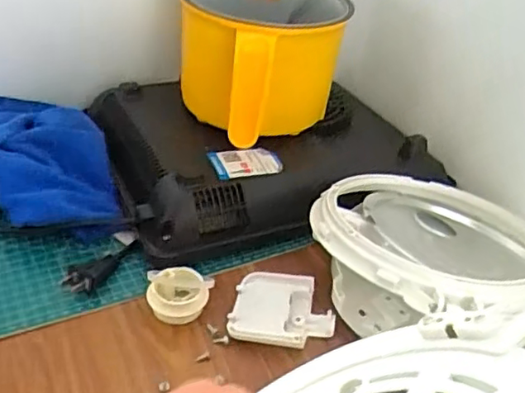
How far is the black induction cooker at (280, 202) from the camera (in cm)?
63.8
